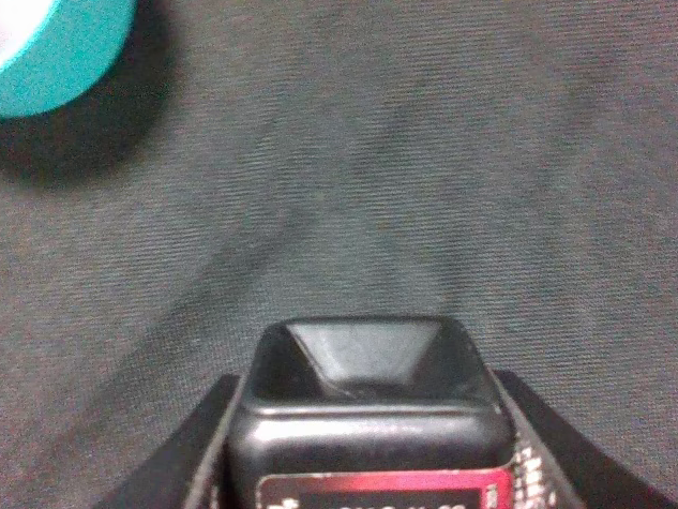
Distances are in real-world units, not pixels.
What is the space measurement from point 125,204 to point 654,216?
212mm

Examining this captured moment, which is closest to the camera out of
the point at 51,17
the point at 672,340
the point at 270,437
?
the point at 270,437

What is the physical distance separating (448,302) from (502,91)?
0.284 feet

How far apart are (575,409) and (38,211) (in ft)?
0.77

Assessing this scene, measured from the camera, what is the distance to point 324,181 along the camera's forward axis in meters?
0.26

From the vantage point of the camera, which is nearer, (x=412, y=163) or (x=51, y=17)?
(x=51, y=17)

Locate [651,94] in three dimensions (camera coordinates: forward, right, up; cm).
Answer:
(25.4, 12.2, 6.2)

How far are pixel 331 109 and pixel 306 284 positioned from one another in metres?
0.07

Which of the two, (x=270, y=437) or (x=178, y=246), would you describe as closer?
(x=270, y=437)

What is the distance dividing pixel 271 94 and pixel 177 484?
209 millimetres

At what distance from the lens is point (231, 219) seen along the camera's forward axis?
265mm

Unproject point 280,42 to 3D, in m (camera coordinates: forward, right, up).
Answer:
(0.261, -0.024, 0.085)

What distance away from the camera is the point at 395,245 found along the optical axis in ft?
0.86

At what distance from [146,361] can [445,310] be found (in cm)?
12.5

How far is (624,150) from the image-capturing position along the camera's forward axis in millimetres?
256

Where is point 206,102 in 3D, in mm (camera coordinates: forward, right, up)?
(264, -54, 62)

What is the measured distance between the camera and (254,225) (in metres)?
0.27

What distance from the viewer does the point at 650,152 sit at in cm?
25.5

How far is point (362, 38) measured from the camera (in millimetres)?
259

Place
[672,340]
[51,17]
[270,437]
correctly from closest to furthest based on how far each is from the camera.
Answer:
1. [270,437]
2. [51,17]
3. [672,340]

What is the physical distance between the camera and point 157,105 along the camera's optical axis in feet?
0.87

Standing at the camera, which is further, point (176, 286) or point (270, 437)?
point (176, 286)

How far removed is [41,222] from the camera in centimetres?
26.9
